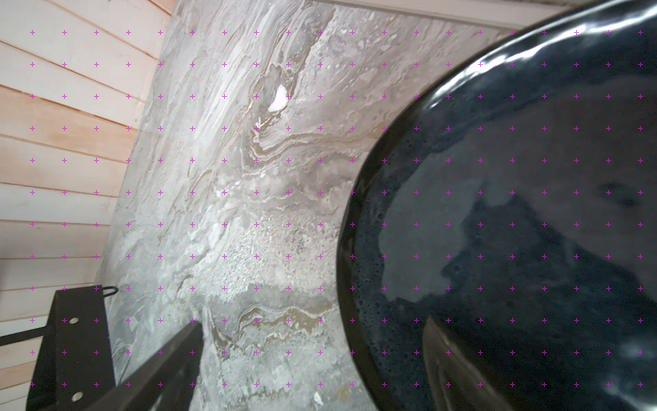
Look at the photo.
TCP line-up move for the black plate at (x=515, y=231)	7.7 cm right and 4.0 cm up
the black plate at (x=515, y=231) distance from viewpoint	8.6 cm
